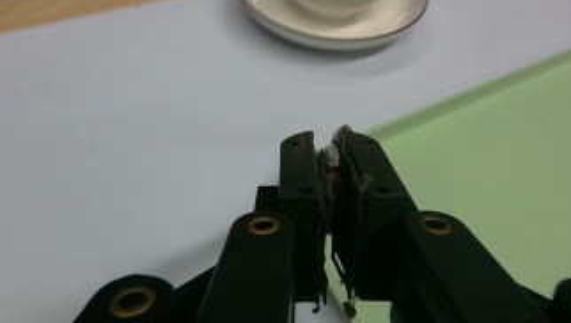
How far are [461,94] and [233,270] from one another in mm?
289

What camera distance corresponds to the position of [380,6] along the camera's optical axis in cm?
36.7

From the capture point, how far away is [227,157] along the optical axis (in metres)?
0.27

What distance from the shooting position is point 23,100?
0.29 metres

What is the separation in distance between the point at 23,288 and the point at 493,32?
0.44 meters

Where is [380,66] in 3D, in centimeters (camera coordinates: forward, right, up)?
(33.7, 8.4, 8.4)

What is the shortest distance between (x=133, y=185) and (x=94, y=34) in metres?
0.17

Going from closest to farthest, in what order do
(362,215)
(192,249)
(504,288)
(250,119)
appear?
(504,288) → (362,215) → (192,249) → (250,119)

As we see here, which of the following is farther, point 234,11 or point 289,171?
point 234,11

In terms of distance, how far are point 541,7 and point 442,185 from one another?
0.30m

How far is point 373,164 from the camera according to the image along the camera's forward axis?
0.299 ft

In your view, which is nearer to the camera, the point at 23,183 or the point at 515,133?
the point at 23,183

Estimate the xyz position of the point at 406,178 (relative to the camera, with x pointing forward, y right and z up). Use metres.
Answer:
(0.263, 0.083, -0.011)

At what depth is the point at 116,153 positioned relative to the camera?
264 millimetres

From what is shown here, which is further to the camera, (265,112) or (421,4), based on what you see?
(421,4)

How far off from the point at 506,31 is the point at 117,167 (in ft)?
1.26

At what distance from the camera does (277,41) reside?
1.140 feet

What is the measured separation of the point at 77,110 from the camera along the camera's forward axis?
0.934ft

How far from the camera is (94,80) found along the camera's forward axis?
0.996 ft

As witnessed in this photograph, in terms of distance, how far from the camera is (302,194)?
0.08m

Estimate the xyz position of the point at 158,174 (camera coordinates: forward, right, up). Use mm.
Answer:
(256, -84, -9)

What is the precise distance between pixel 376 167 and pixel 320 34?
27.7 centimetres

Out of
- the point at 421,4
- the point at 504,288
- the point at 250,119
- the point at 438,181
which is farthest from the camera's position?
the point at 421,4
